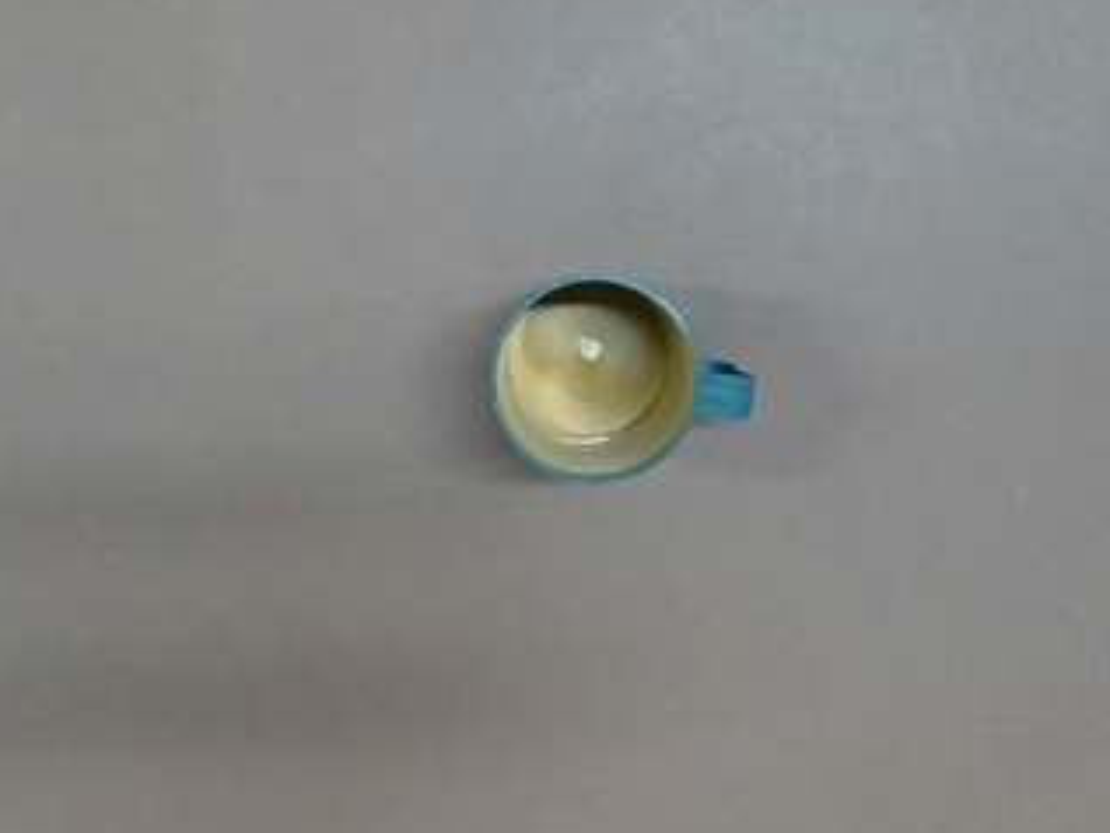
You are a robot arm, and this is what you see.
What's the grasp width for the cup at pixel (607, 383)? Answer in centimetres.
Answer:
Around 9.3 cm
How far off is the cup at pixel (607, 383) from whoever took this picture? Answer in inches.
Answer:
Around 24.5 in
